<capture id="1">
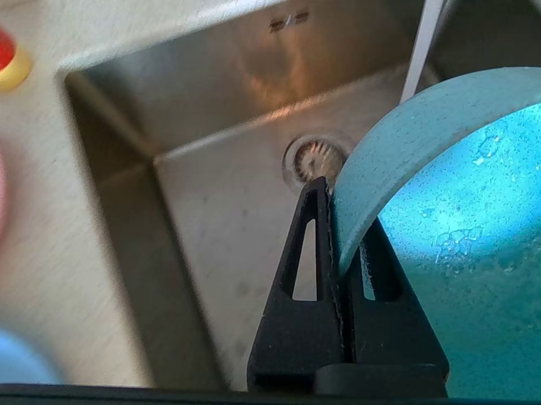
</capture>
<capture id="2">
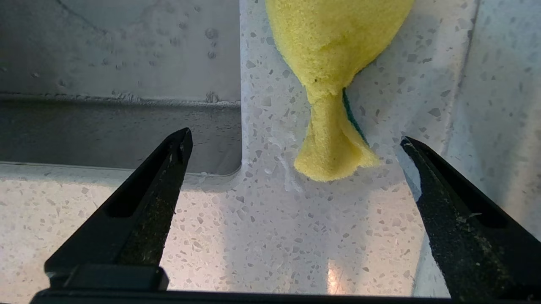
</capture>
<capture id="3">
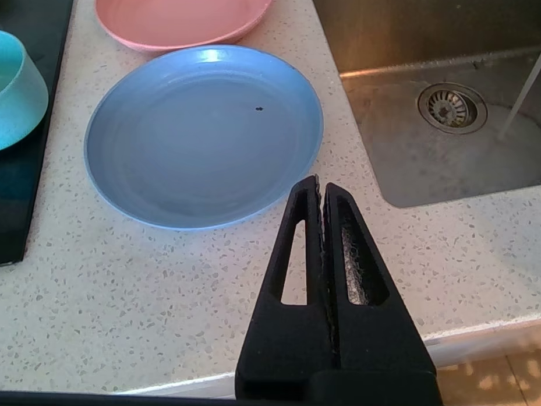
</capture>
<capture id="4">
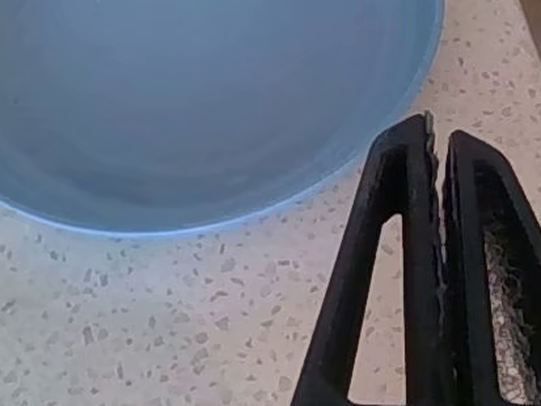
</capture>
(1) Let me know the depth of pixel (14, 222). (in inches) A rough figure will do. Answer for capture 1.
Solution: around 13 inches
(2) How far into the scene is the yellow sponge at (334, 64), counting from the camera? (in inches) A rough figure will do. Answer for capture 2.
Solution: around 4 inches
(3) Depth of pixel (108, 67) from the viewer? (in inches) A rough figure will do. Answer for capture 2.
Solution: around 14 inches
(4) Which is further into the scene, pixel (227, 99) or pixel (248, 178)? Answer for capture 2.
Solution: pixel (227, 99)
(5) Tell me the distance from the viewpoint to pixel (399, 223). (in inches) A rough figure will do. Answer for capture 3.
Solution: around 12 inches
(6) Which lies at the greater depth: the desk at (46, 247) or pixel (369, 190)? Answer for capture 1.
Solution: the desk at (46, 247)
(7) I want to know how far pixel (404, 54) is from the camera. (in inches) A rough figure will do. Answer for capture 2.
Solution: around 5 inches
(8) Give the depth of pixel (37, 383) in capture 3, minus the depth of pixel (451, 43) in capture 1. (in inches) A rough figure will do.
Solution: -11 inches
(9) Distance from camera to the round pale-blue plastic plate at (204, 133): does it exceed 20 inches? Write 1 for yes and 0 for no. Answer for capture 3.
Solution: 0
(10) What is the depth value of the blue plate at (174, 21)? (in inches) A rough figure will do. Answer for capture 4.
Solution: around 14 inches
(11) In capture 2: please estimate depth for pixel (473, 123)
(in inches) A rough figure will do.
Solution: around 4 inches
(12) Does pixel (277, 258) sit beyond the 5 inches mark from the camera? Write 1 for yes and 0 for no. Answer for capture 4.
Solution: 1
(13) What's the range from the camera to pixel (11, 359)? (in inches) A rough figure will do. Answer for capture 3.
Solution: around 10 inches
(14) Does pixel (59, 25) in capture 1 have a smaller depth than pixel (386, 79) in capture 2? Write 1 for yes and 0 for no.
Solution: 0
